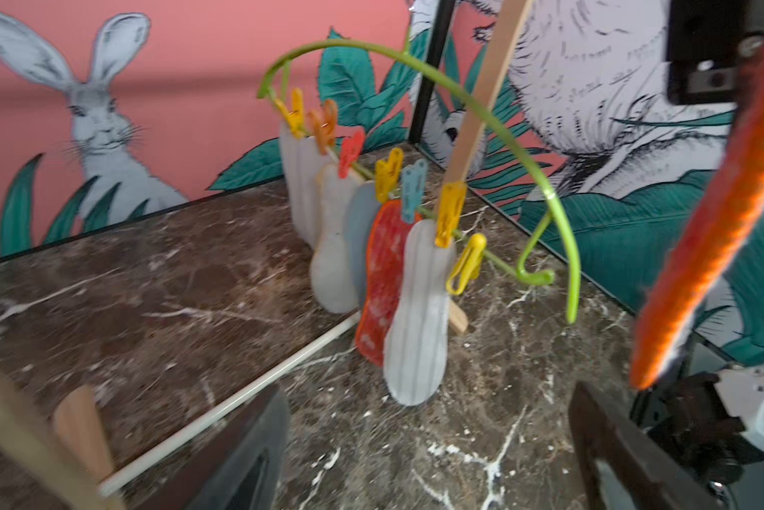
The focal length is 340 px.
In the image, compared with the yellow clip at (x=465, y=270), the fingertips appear lower.
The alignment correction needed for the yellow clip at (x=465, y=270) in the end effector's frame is 36 mm to the right and 95 mm down.
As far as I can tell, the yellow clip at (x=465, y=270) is 301 mm from the camera.
